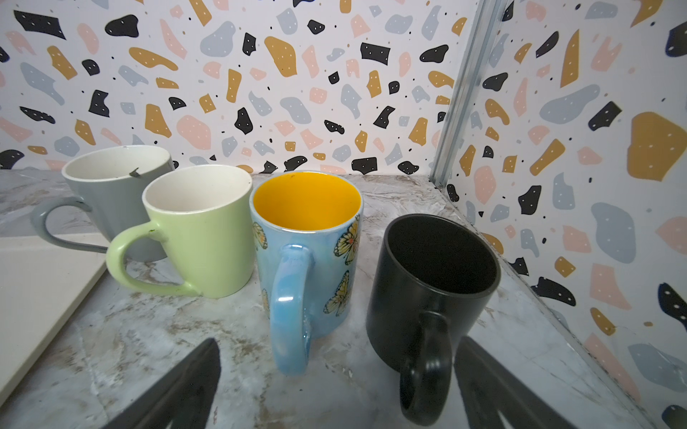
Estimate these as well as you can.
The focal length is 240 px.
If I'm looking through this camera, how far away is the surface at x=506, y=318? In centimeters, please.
24.5

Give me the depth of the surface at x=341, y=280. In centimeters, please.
17.8

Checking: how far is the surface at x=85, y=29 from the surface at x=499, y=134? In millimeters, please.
655

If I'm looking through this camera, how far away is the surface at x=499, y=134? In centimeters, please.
39.4

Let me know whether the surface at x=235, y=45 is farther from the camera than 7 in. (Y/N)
Y

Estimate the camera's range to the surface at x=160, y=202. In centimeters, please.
20.1

